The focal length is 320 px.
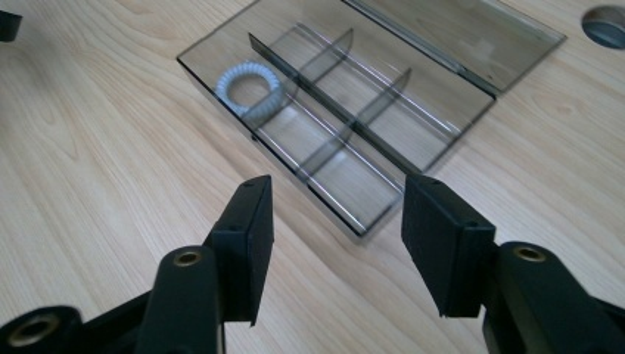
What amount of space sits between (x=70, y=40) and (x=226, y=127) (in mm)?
200

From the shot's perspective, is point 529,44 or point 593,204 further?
point 529,44

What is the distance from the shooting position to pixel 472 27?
276 millimetres

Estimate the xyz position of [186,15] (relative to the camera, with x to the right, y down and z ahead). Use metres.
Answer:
(-0.122, -0.157, 0.310)

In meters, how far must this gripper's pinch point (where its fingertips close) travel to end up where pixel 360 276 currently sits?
0.111

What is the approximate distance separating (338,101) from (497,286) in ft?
0.681

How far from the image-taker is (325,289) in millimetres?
204

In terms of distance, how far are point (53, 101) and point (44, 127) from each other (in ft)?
0.090

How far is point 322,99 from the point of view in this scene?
10.03 inches

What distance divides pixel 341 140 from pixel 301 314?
0.123 metres

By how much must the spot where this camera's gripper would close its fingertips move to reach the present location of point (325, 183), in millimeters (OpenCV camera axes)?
(1, -2, 118)

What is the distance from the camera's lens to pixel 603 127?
22.9 cm

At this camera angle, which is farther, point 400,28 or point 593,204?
point 400,28

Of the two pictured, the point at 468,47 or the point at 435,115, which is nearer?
the point at 435,115

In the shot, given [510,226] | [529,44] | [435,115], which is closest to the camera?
[510,226]

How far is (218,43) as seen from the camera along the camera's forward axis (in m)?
0.263

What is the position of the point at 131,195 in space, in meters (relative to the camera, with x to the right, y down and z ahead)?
(-0.136, 0.014, 0.241)

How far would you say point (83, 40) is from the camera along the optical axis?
0.309 metres

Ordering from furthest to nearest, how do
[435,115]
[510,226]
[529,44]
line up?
[529,44] > [435,115] > [510,226]

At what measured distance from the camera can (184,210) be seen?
0.763 feet

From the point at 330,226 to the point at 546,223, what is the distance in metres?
0.140

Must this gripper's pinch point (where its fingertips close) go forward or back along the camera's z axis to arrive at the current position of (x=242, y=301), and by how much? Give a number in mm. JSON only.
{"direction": "back", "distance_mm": 38}

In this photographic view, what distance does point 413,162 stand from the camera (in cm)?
23.0

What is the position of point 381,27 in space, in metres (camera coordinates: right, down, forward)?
(0.050, -0.109, 0.233)

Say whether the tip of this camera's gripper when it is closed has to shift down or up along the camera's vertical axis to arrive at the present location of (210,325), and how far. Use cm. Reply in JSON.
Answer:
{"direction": "down", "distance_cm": 1.7}

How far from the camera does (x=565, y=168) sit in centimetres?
22.0

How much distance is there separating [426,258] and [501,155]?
0.589 feet
